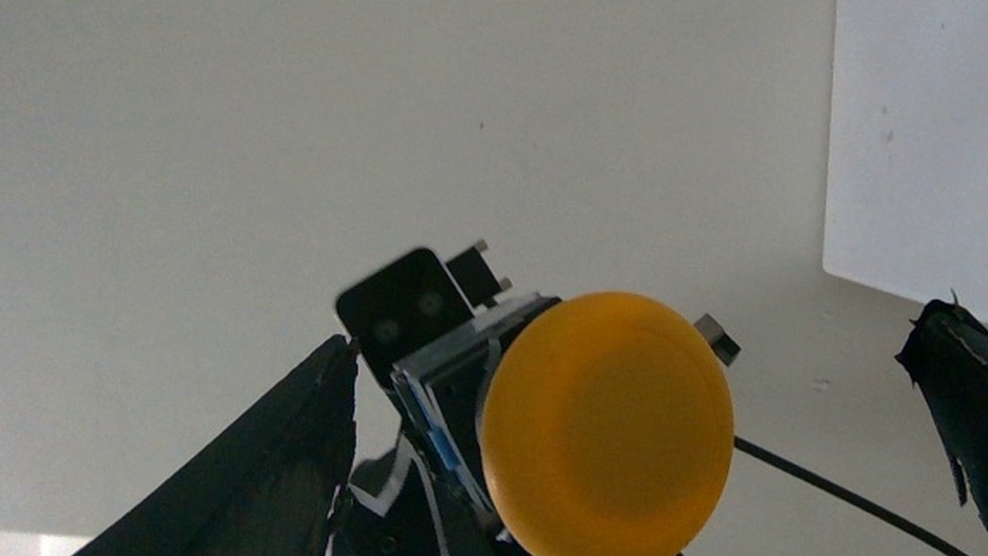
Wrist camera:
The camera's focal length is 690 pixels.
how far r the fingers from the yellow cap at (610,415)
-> 1.3 centimetres
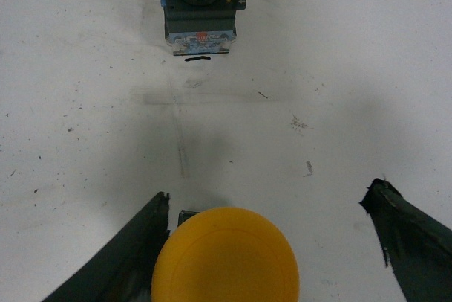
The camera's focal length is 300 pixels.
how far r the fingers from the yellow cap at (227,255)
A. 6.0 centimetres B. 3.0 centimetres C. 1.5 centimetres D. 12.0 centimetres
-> B
